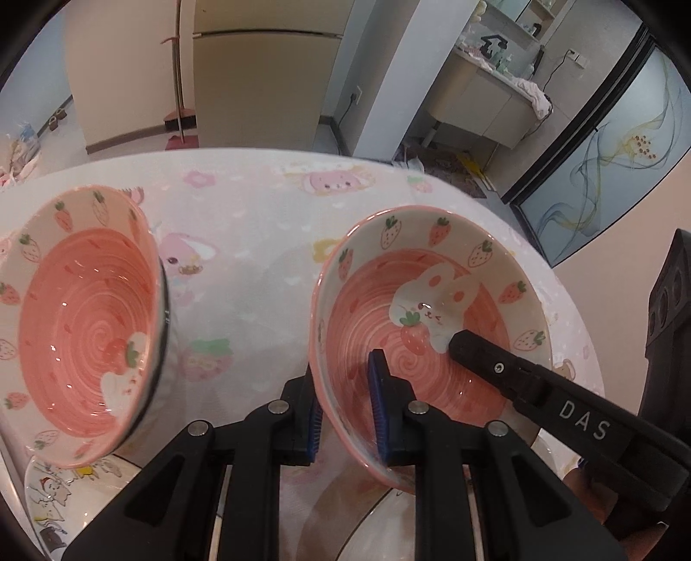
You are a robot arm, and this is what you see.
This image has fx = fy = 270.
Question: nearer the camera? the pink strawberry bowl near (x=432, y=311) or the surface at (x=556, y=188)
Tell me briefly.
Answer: The pink strawberry bowl near (x=432, y=311) is closer.

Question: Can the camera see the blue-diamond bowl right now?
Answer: no

